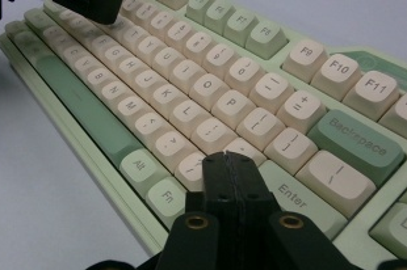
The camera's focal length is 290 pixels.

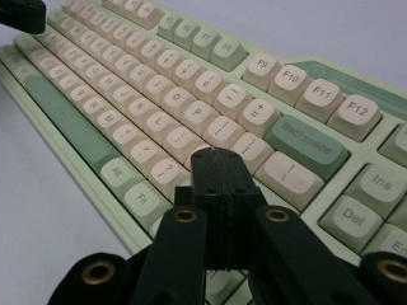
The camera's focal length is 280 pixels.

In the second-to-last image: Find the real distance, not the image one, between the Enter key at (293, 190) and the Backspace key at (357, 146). 3.3 centimetres
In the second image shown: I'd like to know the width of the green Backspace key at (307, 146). 1.8 centimetres
